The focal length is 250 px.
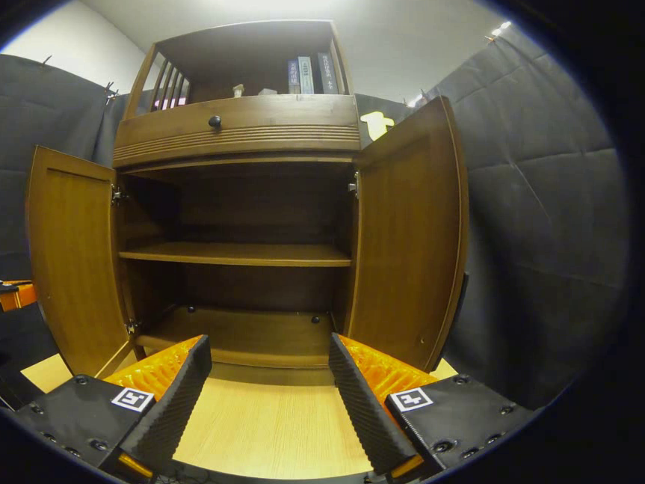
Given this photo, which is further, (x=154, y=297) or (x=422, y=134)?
(x=154, y=297)

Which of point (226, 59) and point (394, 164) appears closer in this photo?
point (394, 164)

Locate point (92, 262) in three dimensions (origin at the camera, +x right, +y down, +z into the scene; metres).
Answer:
(-0.456, 0.053, 0.317)

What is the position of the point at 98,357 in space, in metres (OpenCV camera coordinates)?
(-0.451, 0.294, 0.281)

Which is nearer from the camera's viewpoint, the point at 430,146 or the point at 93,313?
the point at 430,146

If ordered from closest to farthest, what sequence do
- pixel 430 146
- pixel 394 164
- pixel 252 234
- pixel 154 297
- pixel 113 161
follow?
pixel 430 146 → pixel 394 164 → pixel 113 161 → pixel 154 297 → pixel 252 234

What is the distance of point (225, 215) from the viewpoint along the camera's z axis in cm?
74.7

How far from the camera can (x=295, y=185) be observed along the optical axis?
0.769 meters

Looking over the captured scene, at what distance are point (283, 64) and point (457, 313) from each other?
3.169ft

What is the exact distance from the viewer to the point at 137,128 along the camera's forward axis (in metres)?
0.374

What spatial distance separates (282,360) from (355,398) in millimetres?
480

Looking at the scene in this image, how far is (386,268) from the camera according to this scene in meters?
0.335

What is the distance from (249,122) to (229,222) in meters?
0.432

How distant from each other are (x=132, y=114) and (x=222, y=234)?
524mm

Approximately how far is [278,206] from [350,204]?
0.339 metres

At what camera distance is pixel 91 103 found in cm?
61.7

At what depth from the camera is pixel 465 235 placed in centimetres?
17.4

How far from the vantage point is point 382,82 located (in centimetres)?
129.7

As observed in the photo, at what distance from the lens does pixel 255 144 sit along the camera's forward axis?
16.34 inches

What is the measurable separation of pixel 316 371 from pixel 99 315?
1.938ft

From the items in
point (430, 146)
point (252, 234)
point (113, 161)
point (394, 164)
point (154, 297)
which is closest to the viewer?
point (430, 146)

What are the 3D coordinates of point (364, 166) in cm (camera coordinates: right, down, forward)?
(8.1, -15.3, 41.7)

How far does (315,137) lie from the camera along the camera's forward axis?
42.7 centimetres
